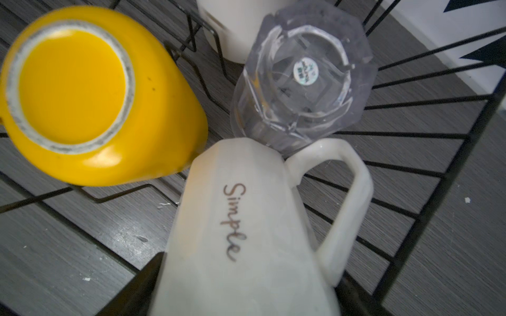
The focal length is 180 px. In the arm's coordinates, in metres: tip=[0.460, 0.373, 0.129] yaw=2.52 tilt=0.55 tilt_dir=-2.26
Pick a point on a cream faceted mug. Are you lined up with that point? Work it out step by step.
Cream faceted mug: at (241, 233)
Spot straight below the gripper: (241, 215)
Error right in the picture ~ -0.003 m
Error up in the picture ~ 0.023 m, ignoring height (the point only appears below the landing spot because of the viewpoint)
Picture right, in the arm's axes = (cos(yaw), sin(yaw)) = (cos(2.52), sin(2.52)) = (-0.813, 0.582)
Picture up, in the arm's axes = (-sin(yaw), cos(yaw)) = (-0.582, -0.813)
Move = error right * picture right + error up * picture up = -0.003 * (-0.813, 0.582) + 0.023 * (-0.582, -0.813) = (-0.011, -0.020) m
New position = tip + move = (0.460, 0.373) + (-0.011, -0.020) = (0.449, 0.353) m
Distance to move = sqrt((-0.011)**2 + (-0.020)**2) = 0.023 m
Lined up (within 0.02 m)? 0.023 >= 0.02, so no
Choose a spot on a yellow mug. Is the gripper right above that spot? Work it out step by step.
Yellow mug: at (82, 93)
Spot straight below the gripper: (241, 215)
Error right in the picture ~ -0.064 m
Error up in the picture ~ 0.071 m
Picture right, in the arm's axes = (cos(yaw), sin(yaw)) = (cos(2.52), sin(2.52)) = (-0.813, 0.582)
Picture up, in the arm's axes = (-sin(yaw), cos(yaw)) = (-0.582, -0.813)
Move = error right * picture right + error up * picture up = -0.064 * (-0.813, 0.582) + 0.071 * (-0.582, -0.813) = (0.011, -0.095) m
New position = tip + move = (0.460, 0.373) + (0.011, -0.095) = (0.471, 0.278) m
Distance to move = sqrt(0.011**2 + (-0.095)**2) = 0.096 m
Lined up (within 0.02 m)? 0.096 >= 0.02, so no
